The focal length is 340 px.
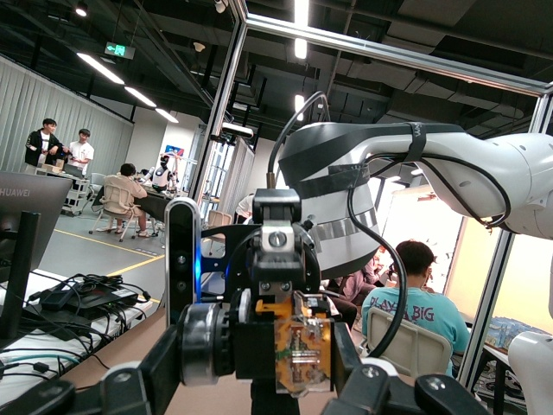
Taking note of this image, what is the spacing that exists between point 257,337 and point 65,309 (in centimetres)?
105.7

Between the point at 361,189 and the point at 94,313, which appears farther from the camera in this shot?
the point at 94,313

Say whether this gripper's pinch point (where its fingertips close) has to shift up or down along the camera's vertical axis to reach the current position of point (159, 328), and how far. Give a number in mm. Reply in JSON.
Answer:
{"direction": "down", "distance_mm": 326}

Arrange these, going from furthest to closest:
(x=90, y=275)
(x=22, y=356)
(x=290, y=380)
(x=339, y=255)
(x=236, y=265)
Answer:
(x=90, y=275) > (x=22, y=356) > (x=339, y=255) > (x=236, y=265) > (x=290, y=380)

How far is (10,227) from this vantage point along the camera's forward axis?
33.14 inches

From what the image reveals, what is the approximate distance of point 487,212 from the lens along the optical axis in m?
0.445

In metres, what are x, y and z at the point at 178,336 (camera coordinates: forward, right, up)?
(0.149, -0.045, -0.056)

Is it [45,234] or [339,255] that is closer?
[339,255]

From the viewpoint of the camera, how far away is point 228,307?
0.577 feet

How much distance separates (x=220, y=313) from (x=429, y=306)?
1.588m

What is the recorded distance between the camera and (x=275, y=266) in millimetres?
159

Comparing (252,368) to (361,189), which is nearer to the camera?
(252,368)

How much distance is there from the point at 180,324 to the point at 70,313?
3.366 feet

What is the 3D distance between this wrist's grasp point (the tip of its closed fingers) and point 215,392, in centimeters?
80.2

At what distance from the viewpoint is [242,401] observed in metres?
0.834

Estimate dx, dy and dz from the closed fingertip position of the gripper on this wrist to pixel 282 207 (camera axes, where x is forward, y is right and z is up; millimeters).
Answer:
(8, 12, 64)

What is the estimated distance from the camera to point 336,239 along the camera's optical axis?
0.390 metres

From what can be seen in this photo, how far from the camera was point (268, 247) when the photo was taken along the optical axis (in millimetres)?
165

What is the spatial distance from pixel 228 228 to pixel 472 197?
366mm

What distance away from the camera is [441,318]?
4.882 ft

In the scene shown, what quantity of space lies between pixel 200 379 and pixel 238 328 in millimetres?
27

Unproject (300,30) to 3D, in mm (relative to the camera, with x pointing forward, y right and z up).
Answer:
(1218, 77, 660)

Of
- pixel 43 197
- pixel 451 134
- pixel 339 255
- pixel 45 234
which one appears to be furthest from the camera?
pixel 45 234

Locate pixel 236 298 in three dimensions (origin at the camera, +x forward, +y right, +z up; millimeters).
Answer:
(170, -22, -44)

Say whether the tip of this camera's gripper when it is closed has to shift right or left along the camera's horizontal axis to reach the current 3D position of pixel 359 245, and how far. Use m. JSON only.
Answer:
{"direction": "right", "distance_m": 0.104}

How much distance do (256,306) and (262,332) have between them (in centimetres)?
1.5

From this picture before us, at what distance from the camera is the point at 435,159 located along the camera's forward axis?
44.5 centimetres
